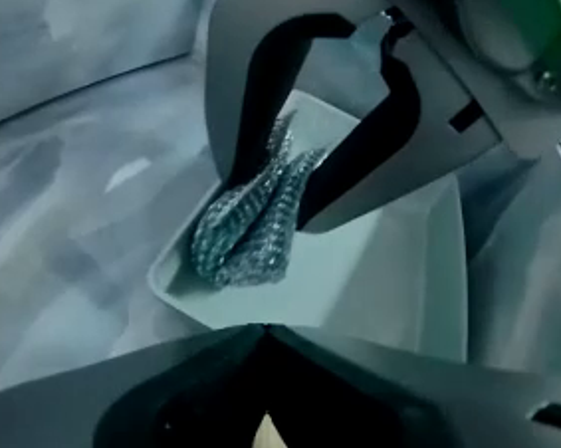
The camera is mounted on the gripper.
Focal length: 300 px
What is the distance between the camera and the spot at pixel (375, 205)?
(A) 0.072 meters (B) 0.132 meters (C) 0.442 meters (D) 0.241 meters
B
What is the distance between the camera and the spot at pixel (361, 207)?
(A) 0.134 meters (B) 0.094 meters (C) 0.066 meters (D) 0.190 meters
A
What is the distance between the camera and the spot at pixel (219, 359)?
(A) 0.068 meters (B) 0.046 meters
A
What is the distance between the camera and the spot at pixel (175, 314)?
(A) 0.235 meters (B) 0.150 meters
B
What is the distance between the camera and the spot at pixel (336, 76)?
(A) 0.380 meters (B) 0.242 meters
B
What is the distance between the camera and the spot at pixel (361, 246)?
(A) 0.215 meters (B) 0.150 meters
A
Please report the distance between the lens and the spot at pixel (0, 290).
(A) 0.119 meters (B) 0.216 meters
A
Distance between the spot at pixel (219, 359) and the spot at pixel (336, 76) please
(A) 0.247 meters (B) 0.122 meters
A
